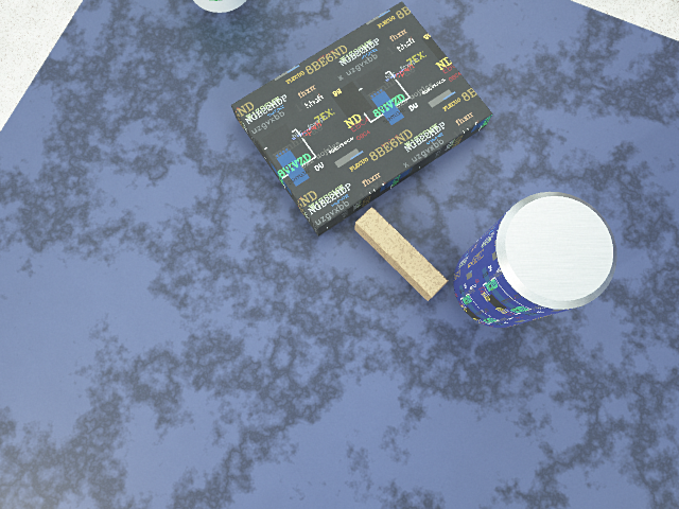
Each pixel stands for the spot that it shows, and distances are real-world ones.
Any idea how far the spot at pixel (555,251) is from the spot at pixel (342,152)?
7.1 inches
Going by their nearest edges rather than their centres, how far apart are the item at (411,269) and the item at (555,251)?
0.3 inches
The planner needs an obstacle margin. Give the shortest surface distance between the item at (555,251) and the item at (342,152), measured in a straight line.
2.9 inches
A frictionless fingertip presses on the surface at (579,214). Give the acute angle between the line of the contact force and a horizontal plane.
90 degrees
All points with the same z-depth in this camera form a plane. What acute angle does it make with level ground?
13 degrees
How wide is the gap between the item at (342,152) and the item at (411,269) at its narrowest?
0.3 inches
